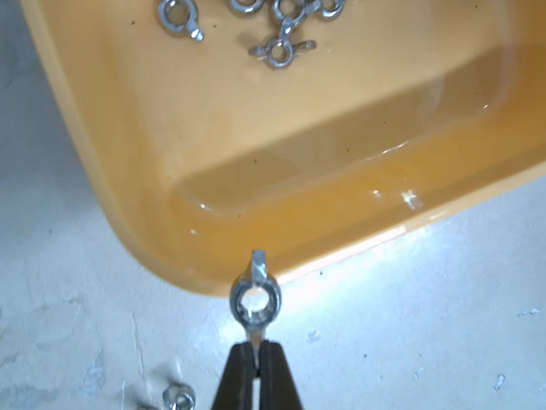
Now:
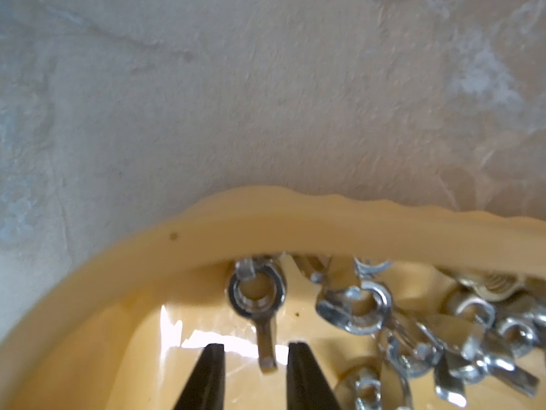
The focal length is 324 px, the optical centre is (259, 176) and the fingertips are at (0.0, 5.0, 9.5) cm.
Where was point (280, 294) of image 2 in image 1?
[194, 8]
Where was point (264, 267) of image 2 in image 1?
out of view
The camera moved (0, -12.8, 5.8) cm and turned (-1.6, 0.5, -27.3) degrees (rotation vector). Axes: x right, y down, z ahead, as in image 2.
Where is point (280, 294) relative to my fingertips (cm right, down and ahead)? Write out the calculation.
In image 1: (194, 8)
Lens distortion: small
Without the rotation = (194, 8) rotated by (1.6, -0.5, 27.3) degrees = (278, -16)
Parallax in y = -16 − 294 = -310 px
Pixels from centre = -16 − 176 = -192 px
Depth = (focal length × move down − pixels from centre × move ahead) / parallax = (324 × (-12.8) − (-192) × 5.8) / (-310) = (-4147.2 − (-1113.6)) / (-310) = -3033.6 / (-310) = 9.8 cm
Right of the camera ≈ 0.6 cm
Down from the camera ≈ 3.4 cm
Offset = (right, down, depth) − fingertips = (0.6, 3.4, 9.8) − (0.0, 5.0, 9.5) = (0.6, -1.6, 0.3) cm
Between the fingers? maybe
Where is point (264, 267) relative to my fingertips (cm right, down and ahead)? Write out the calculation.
In image 1: out of view, so can't triangulate
Depth ≈ 10.3 cm
Right of the camera ≈ 0.1 cm
Down from the camera ≈ 2.7 cm
Offset = (right, down, depth) − fingertips = (0.1, 2.7, 10.3) − (0.0, 5.0, 9.5) = (0.1, -2.3, 0.8) cm
Between the fingers? no
